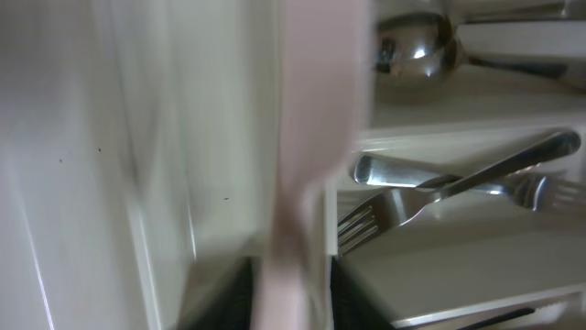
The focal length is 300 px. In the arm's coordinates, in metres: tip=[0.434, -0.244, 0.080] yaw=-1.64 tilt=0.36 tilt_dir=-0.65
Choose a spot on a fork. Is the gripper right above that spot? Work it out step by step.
Fork: pixel (396, 205)
Going straight down, the gripper lands at: (263, 200)
Error right in the image ≈ 0.086 m
Error up in the image ≈ -0.007 m
Image right, in the arm's axes = (cos(yaw), sin(yaw)) = (cos(-1.64), sin(-1.64)) = (-0.069, -0.998)
Image up, in the arm's axes = (-sin(yaw), cos(yaw)) = (0.998, -0.069)
Move = error right × image right + error up × image up = 0.086 × (-0.069, -0.998) + (-0.007) × (0.998, -0.069) = (-0.013, -0.085) m
Goal = tip + move = (0.434, -0.244) + (-0.013, -0.085) = (0.421, -0.329) m
Length of the move = √((-0.013)² + (-0.085)²) = 0.086 m
Lined up (within 0.02 m)? 0.086 ≥ 0.02, so no
